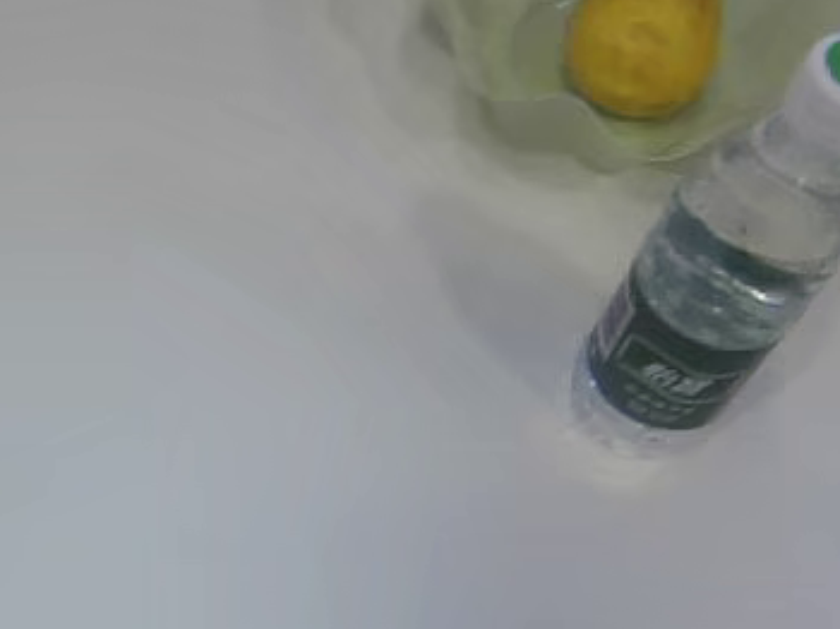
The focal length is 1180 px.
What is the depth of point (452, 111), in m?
0.545
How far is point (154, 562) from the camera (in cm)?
42.4
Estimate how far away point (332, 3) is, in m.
0.568
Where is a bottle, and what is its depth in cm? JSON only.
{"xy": [752, 236], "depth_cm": 36.4}
